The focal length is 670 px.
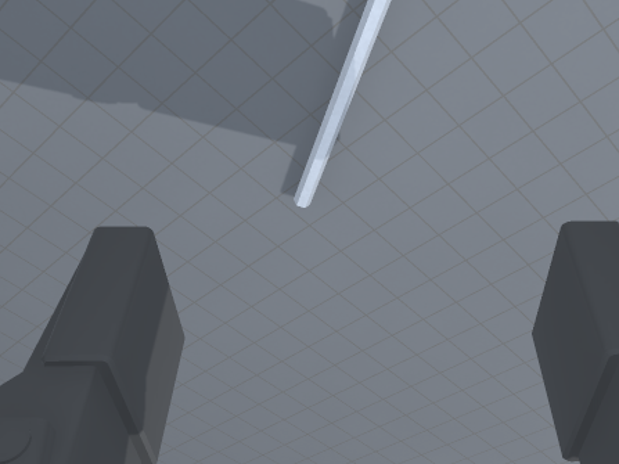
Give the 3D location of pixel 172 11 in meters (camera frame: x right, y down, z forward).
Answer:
(-0.024, -0.039, 0.119)

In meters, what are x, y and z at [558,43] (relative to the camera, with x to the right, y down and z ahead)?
(0.044, -0.033, 0.114)

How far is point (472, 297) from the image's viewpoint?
0.523ft

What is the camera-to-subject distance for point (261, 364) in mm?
186

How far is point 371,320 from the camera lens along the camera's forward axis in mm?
169

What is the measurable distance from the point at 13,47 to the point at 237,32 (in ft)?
0.139

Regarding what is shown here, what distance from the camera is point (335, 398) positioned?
0.193 metres

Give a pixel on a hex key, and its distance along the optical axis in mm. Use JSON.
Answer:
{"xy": [364, 39], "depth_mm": 114}

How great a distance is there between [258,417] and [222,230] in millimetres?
76

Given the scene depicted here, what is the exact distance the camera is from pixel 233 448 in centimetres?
21.7

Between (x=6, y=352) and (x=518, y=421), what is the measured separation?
0.147 meters

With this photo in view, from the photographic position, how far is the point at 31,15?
0.402ft

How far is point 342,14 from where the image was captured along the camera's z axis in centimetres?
11.5

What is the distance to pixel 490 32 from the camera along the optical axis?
0.375 feet
